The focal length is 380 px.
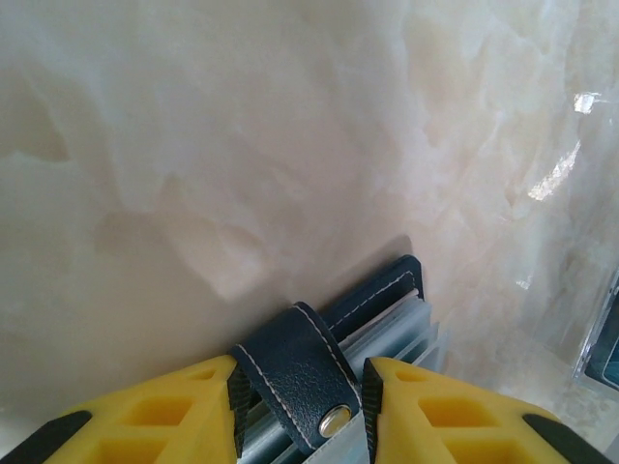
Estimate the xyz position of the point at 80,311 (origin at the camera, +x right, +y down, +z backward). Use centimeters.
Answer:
(-4.2, 1.4, -7.1)

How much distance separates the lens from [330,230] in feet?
0.321

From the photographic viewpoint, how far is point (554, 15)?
0.115 m

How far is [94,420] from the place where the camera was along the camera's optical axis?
0.061 meters

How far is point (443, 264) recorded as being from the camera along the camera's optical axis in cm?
13.2

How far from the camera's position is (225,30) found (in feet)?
0.219

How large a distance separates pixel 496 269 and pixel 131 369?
13.8 cm

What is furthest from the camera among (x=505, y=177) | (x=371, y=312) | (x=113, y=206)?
(x=505, y=177)

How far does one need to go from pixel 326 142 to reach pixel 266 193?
1.8 centimetres

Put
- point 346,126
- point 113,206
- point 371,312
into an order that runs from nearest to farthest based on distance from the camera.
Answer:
point 113,206 → point 346,126 → point 371,312

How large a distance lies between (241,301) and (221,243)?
1.7 cm

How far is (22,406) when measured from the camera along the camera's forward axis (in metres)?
0.072

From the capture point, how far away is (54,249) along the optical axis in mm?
65

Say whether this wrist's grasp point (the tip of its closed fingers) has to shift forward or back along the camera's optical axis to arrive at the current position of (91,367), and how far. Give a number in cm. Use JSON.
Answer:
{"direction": "back", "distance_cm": 1.7}

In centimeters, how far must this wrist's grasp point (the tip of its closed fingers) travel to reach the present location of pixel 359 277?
3.2

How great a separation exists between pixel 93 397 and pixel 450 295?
0.118 meters

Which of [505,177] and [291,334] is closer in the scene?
[291,334]

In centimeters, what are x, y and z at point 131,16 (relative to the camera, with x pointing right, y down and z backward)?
(-2.7, -3.4, -5.9)

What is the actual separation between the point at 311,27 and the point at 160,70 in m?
0.031

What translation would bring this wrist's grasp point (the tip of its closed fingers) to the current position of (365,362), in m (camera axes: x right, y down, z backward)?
(0.015, -0.003, -0.001)

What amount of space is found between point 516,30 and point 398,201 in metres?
0.060

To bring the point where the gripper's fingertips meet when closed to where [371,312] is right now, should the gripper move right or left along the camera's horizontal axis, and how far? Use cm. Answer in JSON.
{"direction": "right", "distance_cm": 1.9}

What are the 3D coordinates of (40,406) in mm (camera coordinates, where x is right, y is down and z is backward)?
(-52, 34, -74)

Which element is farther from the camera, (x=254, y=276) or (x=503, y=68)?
(x=503, y=68)

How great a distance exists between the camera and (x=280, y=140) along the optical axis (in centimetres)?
8.1

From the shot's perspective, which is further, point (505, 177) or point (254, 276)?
point (505, 177)

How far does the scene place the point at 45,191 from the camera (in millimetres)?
61
